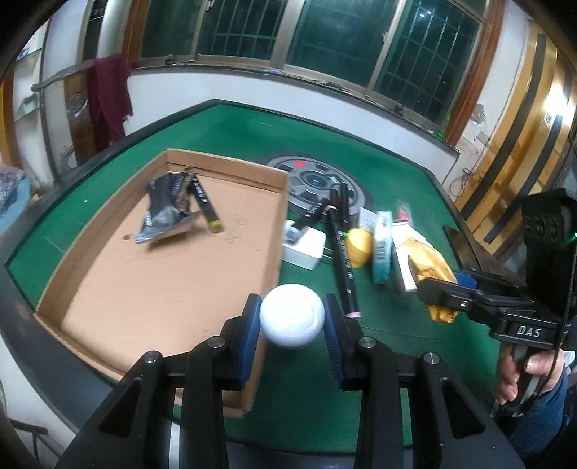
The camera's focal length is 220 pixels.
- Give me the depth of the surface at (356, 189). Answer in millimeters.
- Approx. 416 mm.
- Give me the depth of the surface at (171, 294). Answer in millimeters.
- Approx. 182 mm.
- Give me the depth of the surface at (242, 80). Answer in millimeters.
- Approx. 1092 mm.
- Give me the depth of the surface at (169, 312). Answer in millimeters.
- Approx. 170 mm.
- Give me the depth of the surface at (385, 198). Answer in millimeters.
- Approx. 427 mm.
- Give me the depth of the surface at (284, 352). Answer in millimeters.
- Approx. 179 mm.
